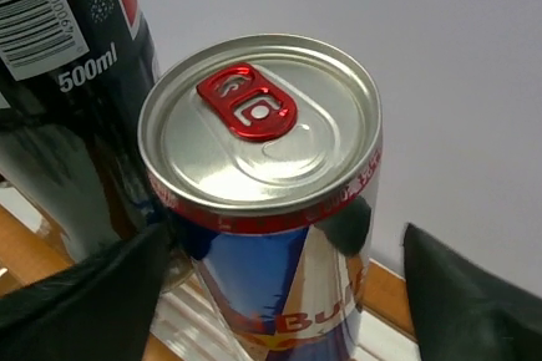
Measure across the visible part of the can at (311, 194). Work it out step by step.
Real span ≈ 4.7 cm
Edges: (190, 256), (379, 160)
Span in the image = √((379 - 190)² + (256 - 160)²) = 212 px
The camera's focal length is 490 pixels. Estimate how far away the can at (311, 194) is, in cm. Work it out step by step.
Depth = focal length × real span / span in the image = 490 × 4.7 / 212 = 10.9 cm
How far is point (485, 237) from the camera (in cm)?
41.6
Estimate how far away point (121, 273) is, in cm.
11.3
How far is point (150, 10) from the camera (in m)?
0.532
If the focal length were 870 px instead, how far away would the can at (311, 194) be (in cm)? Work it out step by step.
Depth = focal length × real span / span in the image = 870 × 4.7 / 212 = 19.3 cm
